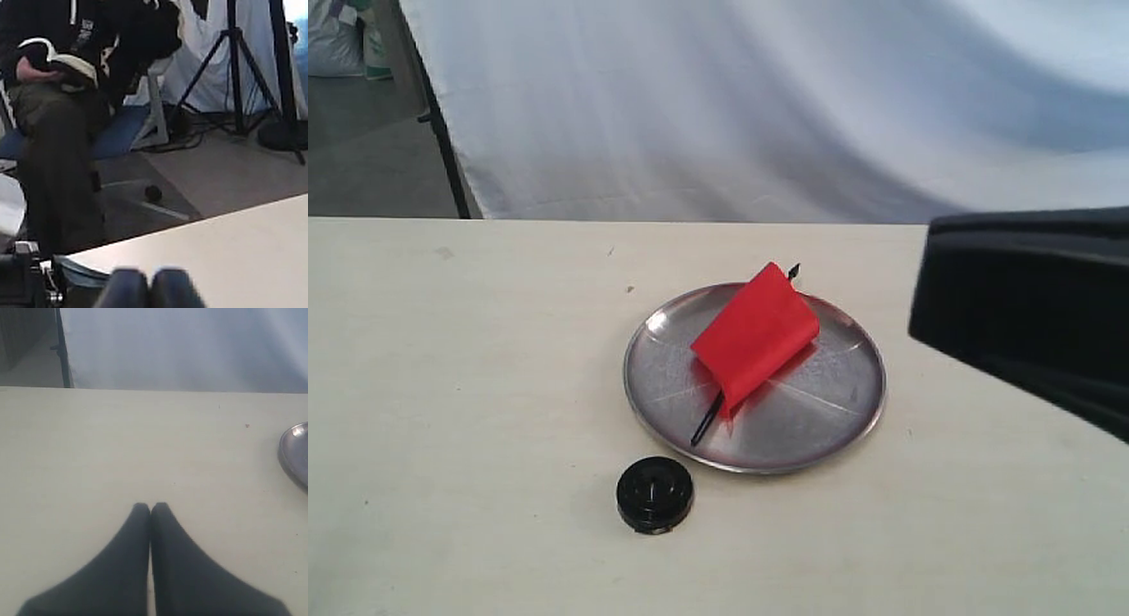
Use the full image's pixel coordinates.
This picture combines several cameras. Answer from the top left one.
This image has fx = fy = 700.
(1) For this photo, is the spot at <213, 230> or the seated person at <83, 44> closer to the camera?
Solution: spot at <213, 230>
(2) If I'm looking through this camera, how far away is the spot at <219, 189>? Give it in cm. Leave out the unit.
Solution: 286.9
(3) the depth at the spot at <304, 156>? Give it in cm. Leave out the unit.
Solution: 312.5
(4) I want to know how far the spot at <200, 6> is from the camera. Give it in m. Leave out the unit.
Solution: 3.316
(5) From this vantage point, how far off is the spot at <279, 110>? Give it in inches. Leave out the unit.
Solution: 130.8
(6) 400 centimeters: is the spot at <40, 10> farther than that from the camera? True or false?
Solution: False.
